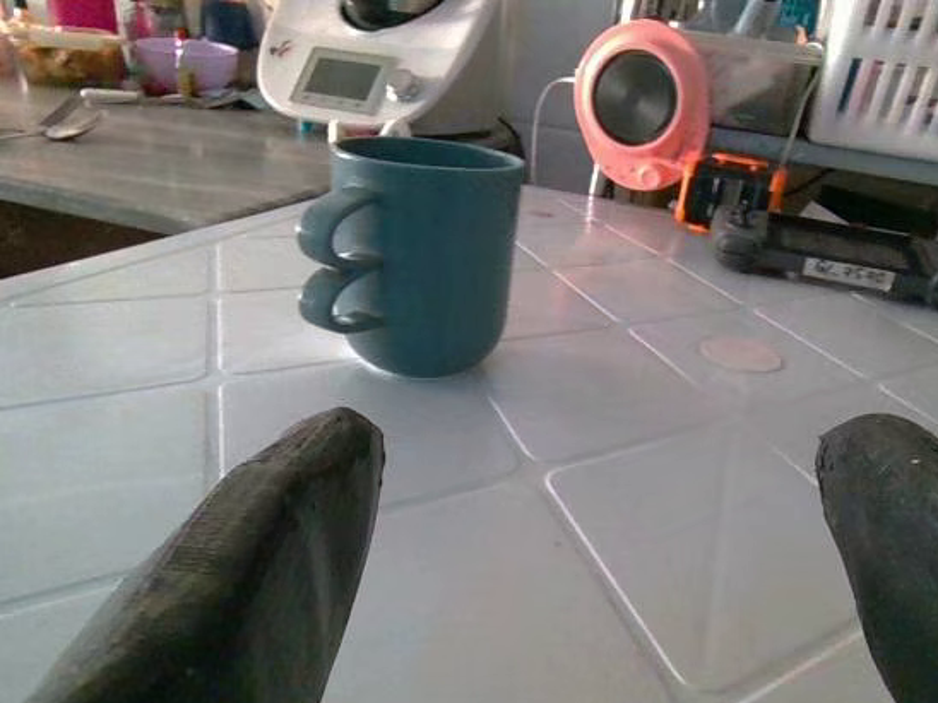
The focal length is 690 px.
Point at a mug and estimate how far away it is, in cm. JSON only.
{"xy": [413, 226], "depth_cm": 25.2}
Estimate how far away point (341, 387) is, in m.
0.28
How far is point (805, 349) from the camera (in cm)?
38.9
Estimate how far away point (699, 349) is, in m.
0.37
